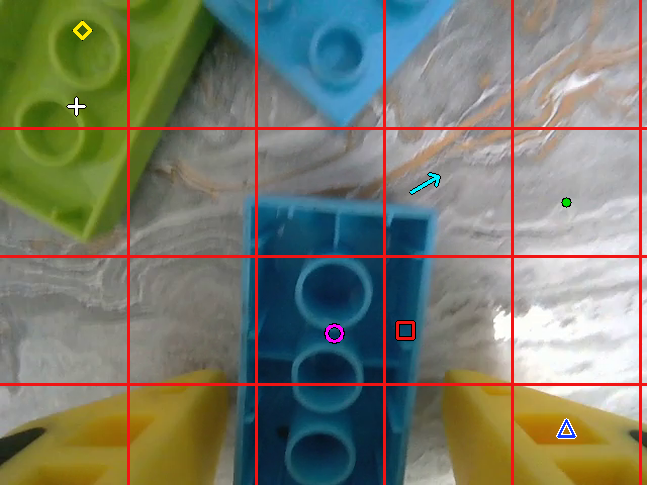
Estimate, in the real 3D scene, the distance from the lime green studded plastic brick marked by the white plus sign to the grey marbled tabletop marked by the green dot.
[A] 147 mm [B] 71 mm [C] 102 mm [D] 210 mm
C
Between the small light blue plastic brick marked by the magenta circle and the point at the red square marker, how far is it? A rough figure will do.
13 mm
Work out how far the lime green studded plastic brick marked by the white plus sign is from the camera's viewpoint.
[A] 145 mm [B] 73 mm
B
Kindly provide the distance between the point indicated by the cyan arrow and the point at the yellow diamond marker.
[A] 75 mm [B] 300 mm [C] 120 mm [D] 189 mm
A
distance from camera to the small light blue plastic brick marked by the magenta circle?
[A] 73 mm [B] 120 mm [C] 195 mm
A
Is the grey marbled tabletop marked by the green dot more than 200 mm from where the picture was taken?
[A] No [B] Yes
A
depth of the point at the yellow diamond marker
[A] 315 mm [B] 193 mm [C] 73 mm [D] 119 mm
C
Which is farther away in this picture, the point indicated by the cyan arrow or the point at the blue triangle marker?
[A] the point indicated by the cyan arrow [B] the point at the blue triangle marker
A
